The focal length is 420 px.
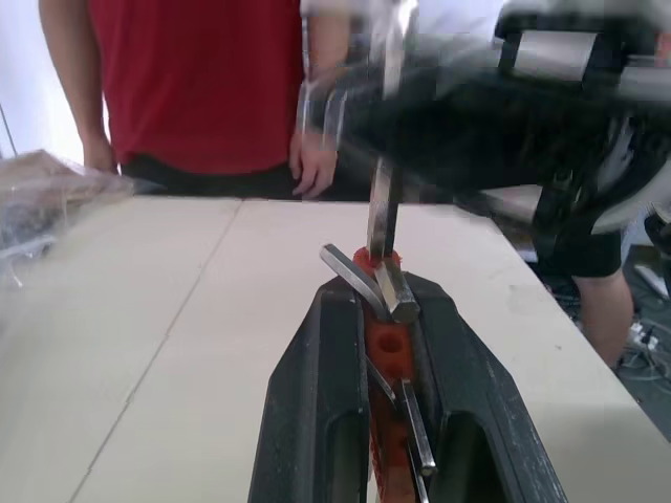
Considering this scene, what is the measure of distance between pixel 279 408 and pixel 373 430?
0.75 inches

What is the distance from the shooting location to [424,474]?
0.206 feet

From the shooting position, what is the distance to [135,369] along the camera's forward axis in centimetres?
33.2

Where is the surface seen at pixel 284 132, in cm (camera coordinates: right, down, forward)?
(-9.0, -21.1, 71.9)

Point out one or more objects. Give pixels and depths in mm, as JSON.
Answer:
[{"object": "hex key holder", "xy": [387, 351], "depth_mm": 77}]

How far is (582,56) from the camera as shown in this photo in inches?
3.88

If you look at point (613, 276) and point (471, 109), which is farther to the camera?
point (613, 276)

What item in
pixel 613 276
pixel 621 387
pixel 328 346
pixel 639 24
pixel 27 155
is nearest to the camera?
pixel 328 346

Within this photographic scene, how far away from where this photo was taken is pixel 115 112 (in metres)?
0.720

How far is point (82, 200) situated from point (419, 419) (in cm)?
68.7

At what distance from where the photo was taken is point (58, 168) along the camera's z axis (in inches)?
26.23

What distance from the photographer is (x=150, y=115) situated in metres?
0.706

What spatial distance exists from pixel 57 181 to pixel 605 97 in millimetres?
666

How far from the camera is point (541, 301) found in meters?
0.447

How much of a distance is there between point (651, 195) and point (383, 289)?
96 millimetres

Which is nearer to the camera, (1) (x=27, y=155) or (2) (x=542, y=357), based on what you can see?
(2) (x=542, y=357)

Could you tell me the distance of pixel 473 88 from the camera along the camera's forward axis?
0.330 feet

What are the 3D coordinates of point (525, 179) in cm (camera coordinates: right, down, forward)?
(5.2, -2.0, 11.3)
